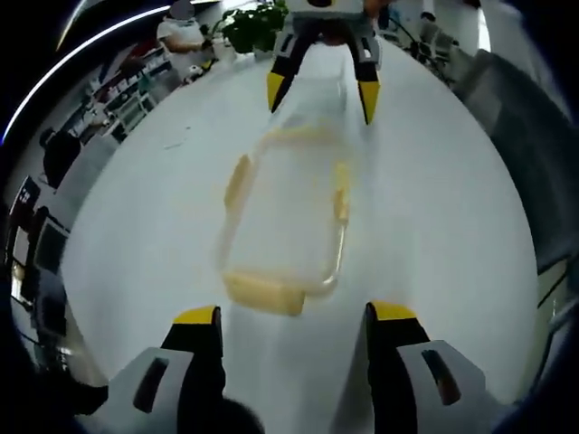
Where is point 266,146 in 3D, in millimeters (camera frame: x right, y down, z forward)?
(-37, -95, 238)

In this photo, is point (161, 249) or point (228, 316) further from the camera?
point (161, 249)

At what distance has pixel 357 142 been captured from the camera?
211 millimetres

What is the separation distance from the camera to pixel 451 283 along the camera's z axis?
0.11 m

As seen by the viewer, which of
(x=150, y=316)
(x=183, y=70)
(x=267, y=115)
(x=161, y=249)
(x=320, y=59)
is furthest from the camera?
(x=183, y=70)

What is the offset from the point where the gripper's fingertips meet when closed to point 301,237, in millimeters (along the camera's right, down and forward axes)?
(9, -35, 40)

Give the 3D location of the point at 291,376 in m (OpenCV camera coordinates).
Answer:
(-0.002, 0.117, 0.107)

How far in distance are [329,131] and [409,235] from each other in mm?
163

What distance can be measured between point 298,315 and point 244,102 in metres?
0.39

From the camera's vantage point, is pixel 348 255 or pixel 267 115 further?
pixel 267 115

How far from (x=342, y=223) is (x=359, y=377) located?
128 mm

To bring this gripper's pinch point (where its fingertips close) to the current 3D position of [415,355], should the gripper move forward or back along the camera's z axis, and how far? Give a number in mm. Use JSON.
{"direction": "back", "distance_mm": 76}

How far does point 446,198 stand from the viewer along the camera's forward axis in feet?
0.50

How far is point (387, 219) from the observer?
0.16 m

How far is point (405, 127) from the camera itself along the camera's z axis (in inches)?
8.36

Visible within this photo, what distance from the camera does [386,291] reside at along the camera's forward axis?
12.7 cm

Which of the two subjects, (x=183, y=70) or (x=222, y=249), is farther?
(x=183, y=70)

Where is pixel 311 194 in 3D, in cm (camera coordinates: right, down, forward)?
(1.7, -2.3, 18.4)

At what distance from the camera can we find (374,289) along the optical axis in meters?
0.13

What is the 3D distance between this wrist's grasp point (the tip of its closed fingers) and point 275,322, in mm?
32

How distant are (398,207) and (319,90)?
27.8 centimetres

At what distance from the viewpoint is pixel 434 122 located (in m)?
0.21

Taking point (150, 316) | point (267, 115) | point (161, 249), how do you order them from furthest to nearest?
point (267, 115) > point (161, 249) > point (150, 316)

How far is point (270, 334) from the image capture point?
5.02 inches

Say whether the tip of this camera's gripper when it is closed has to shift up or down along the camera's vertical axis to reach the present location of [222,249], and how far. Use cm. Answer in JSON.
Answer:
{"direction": "up", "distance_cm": 2.1}

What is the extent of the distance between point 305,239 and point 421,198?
0.12 m

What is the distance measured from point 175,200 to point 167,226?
0.136 feet
